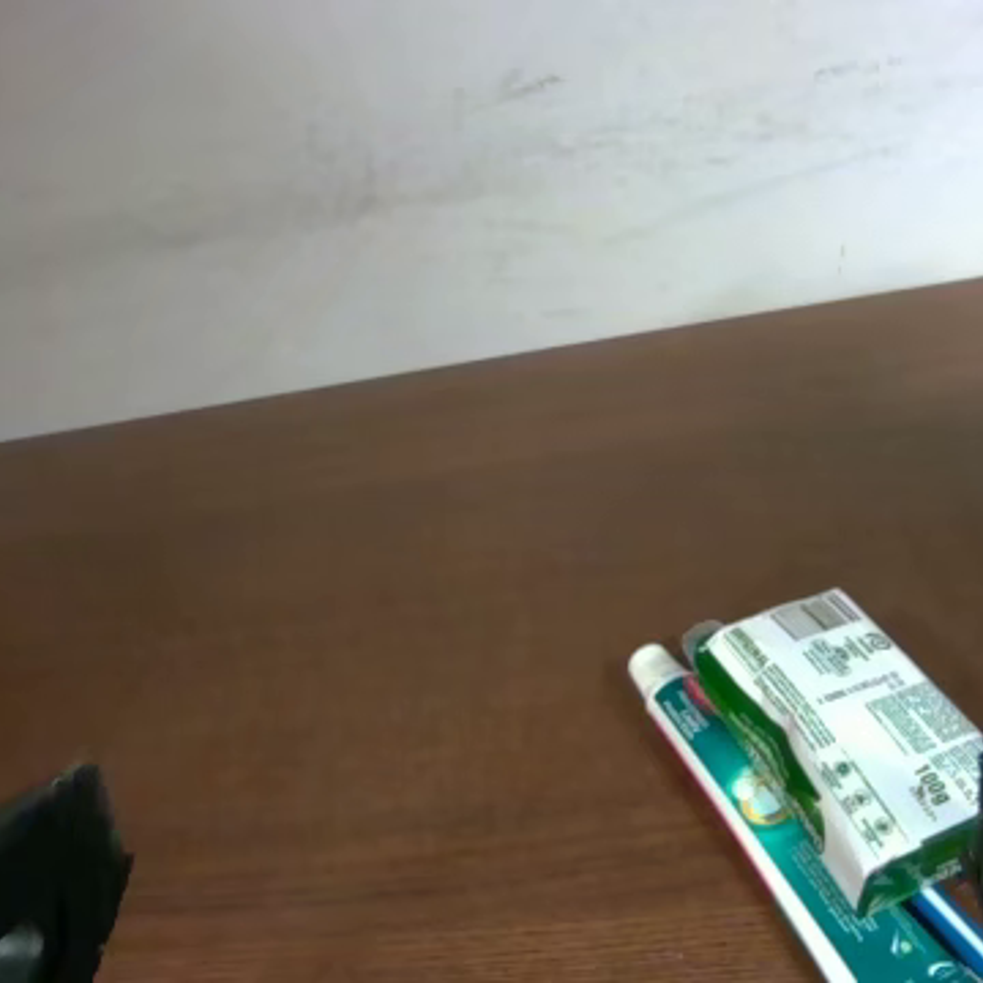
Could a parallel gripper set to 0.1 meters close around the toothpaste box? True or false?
True
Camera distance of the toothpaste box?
0.243 meters
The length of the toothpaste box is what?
0.086 meters
